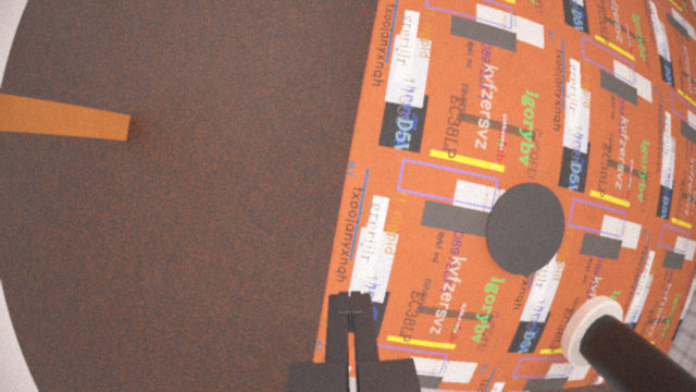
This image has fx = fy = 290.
How far away does the coaster @ (525, 228) sit from the point where this was shot?
(A) 44.3 centimetres (B) 83.4 centimetres (C) 156.7 centimetres (D) 23.6 centimetres
D

Which one is less deep in the scene, the spot at pixel (210, 212) or the spot at pixel (426, 107)?
(A) the spot at pixel (210, 212) (B) the spot at pixel (426, 107)
B

If you measured from the camera, how much farther would the spot at pixel (138, 36) be than the spot at pixel (376, 257)?
(A) 139.1 centimetres (B) 39.7 centimetres (C) 74.3 centimetres (D) 21.2 centimetres
C

depth from camera for the spot at pixel (262, 114)
(A) 94.9 centimetres (B) 60.9 centimetres
A

